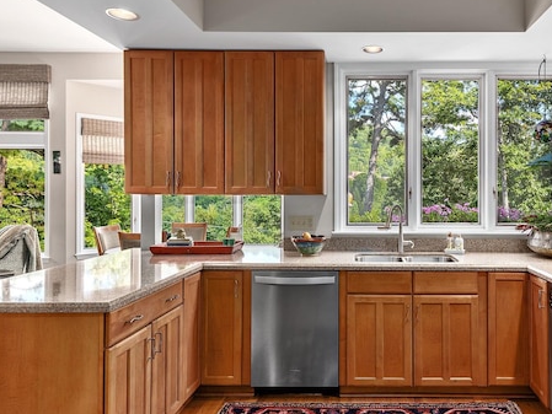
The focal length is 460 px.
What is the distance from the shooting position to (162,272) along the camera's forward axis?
8.73ft

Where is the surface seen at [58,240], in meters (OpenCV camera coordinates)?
(-2.39, 0.37, 5.23)

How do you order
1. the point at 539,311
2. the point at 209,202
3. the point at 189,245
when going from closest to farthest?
the point at 539,311 < the point at 189,245 < the point at 209,202

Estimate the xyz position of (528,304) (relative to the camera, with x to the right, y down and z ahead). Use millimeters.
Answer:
(1591, 613, 2810)

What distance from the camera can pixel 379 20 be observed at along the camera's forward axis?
113 inches

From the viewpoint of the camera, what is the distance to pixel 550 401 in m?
2.50

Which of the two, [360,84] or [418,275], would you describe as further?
[360,84]

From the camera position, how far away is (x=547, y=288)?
8.36ft

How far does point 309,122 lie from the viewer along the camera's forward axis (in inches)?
130

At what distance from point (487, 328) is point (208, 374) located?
1.82 metres

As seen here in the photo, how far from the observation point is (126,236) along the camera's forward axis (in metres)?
4.96

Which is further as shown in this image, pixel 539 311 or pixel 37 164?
pixel 37 164

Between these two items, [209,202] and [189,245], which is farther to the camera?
[209,202]

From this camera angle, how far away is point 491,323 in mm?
2846

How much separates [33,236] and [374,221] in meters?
3.23

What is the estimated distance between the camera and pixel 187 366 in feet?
9.12

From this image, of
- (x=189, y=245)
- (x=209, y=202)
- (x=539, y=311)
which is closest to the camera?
(x=539, y=311)

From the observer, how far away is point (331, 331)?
116 inches

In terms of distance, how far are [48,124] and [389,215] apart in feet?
12.9

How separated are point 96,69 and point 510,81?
417 cm

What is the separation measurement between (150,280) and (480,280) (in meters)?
2.00

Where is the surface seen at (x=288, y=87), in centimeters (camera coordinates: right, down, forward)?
(9, -85, 332)

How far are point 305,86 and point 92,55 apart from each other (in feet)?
9.86
